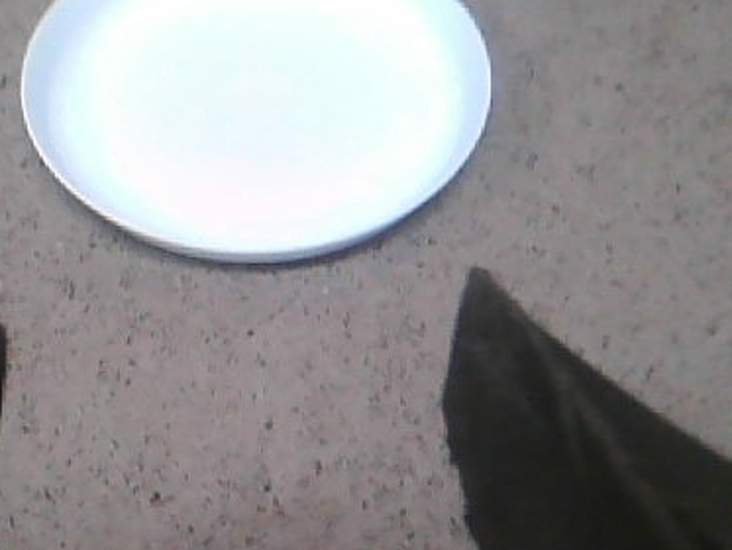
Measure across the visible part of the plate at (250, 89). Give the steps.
True size ≈ 18.3 cm
Edges: (22, 91), (489, 91)
Size in the image = 489 − 22 = 467 px
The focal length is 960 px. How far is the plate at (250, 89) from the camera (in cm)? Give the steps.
Distance = focal length × true size ÷ size in the image = 960 × 18.3 ÷ 467 = 37.6 cm
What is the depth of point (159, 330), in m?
0.329
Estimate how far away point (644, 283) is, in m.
0.331
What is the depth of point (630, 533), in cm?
7.6
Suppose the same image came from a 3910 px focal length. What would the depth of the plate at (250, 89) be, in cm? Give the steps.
Distance = focal length × true size ÷ size in the image = 3910 × 18.3 ÷ 467 = 153.2 cm
